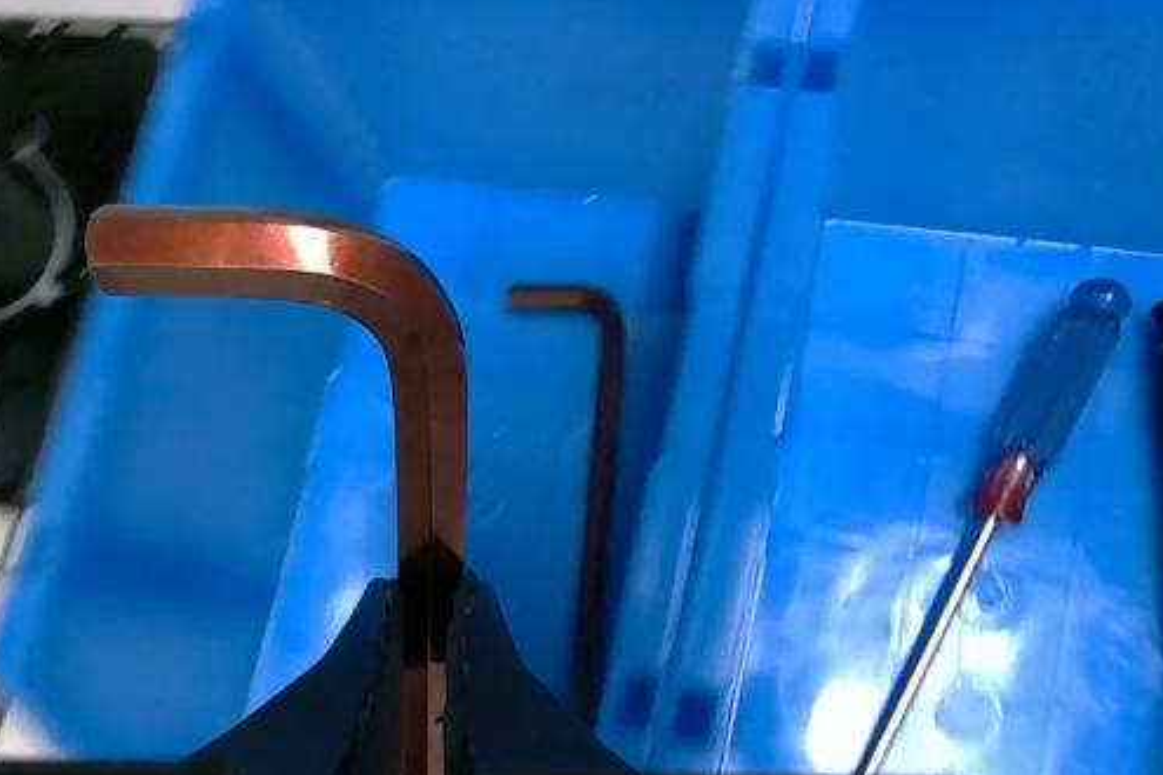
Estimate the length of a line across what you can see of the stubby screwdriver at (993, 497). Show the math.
Real span ~ 14.5 cm
Edge pixels: (872, 732), (1107, 280)
Apparent span = sqrt((1107 - 872)**2 + (732 - 280)**2) = 509 px
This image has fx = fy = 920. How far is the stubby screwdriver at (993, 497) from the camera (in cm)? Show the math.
Distance = focal length * real span / apparent span = 920 * 14.5 / 509 = 26.2 cm
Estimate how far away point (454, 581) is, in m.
0.137
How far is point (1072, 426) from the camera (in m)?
0.257
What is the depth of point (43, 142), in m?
0.328
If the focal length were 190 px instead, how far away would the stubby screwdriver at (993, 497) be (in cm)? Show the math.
Distance = focal length * real span / apparent span = 190 * 14.5 / 509 = 5.4 cm
